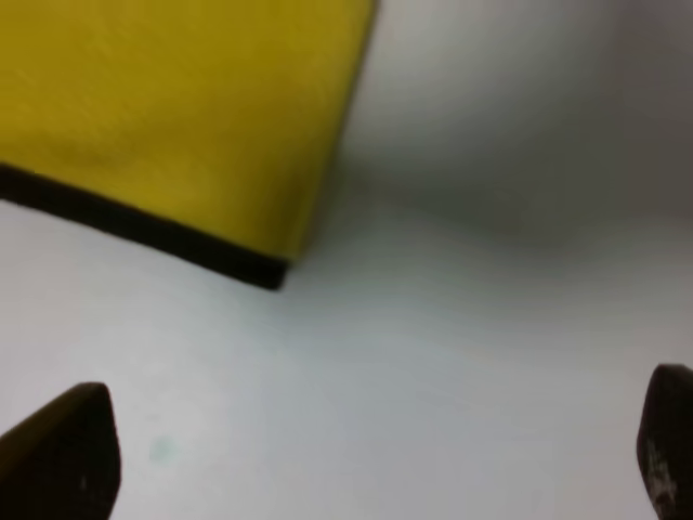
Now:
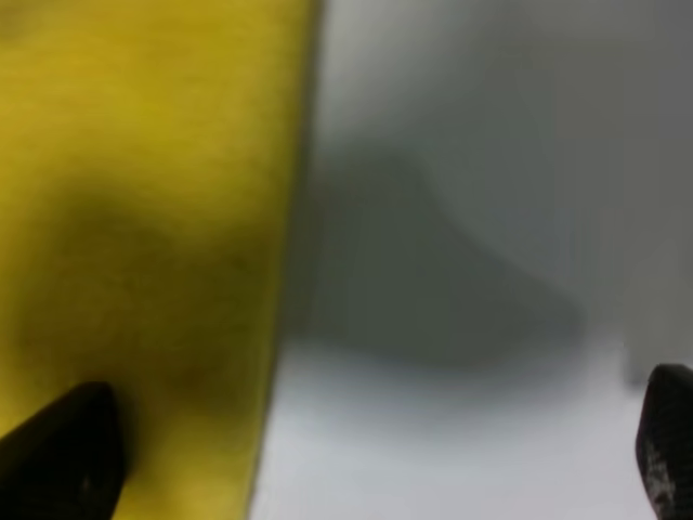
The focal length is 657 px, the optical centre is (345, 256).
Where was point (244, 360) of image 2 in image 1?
[333, 82]
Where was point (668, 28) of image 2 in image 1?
out of view
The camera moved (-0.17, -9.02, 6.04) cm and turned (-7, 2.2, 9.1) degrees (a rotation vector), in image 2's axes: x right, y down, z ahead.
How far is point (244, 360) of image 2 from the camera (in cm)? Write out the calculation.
In image 1: (333, 82)
Lens distortion: small
With the camera's turn undone = (333, 82) rotated by (7, -2.2, -9.1) degrees = (272, -1)
Shift in y = -1 - 360 = -361 px
Pixels from centre = -1 - 256 = -257 px
Depth = (focal length * move down - pixels from centre * move ahead) / shift = (657 * (-9.02) - (-257) * 6.04) / (-361) = (-5926.14 - (-1552.28)) / (-361) = -4373.86 / (-361) = 12.1 cm
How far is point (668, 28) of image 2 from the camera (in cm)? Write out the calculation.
In image 1: out of view, so can't triangulate
Depth by eye ≈ 11.7 cm
